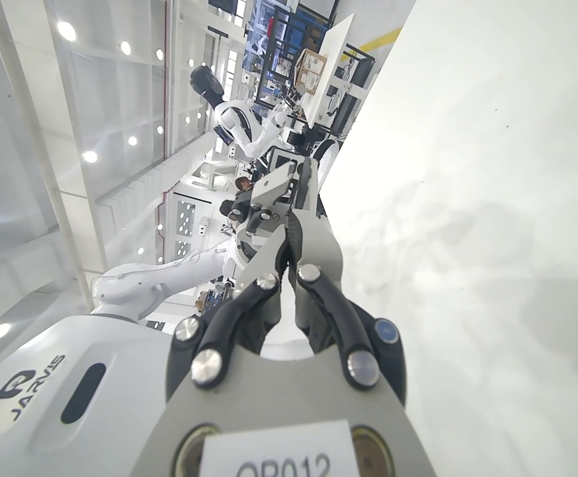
Query: Judging from the image, how far is point <306, 41> from point <524, 238>?
(a) 4.43 m
(b) 6.29 m
(c) 3.12 m
(d) 8.93 m
Result: (a) 4.43 m
Query: Point <308, 11> is how far from the camera?
(a) 2.48 m
(b) 7.78 m
(c) 5.31 m
(d) 3.63 m
Result: (d) 3.63 m
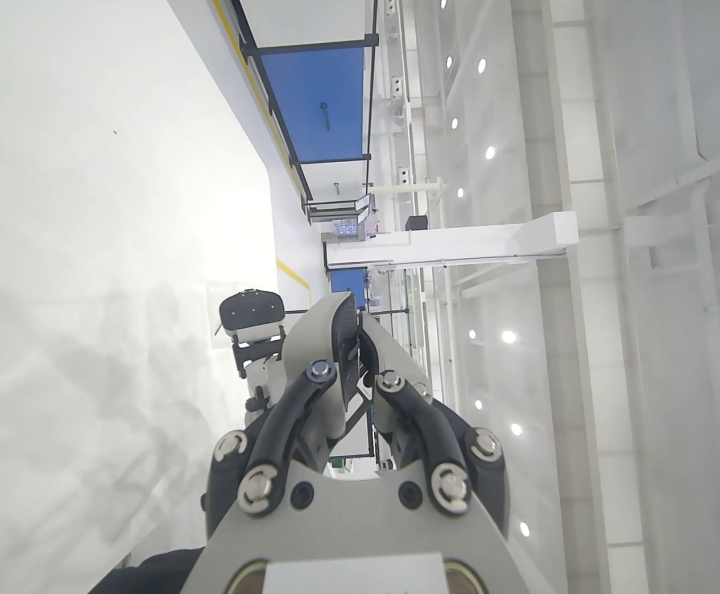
Query: Judging from the image, how far is point <116, 412> from point <209, 310>?
(a) 0.28 m
(b) 0.17 m
(c) 0.10 m
Result: (b) 0.17 m
Query: Point <297, 23> is how far from the camera?
(a) 1.61 m
(b) 3.22 m
Result: (a) 1.61 m
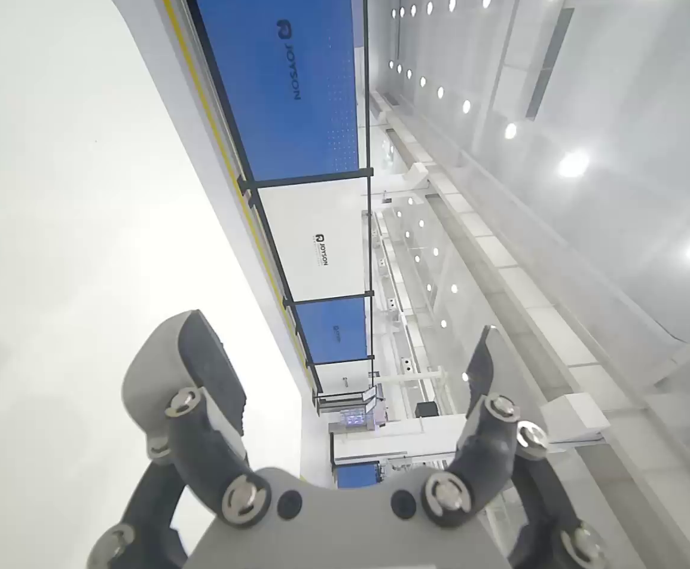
Query: Judging from the image, how far is point <570, 323> from point <333, 383>?
(a) 6.08 m
(b) 1.74 m
(c) 3.26 m
Result: (c) 3.26 m
Query: Point <359, 311> is how far from the camera?
(a) 4.09 m
(b) 5.94 m
(c) 1.94 m
(d) 2.82 m
Result: (d) 2.82 m
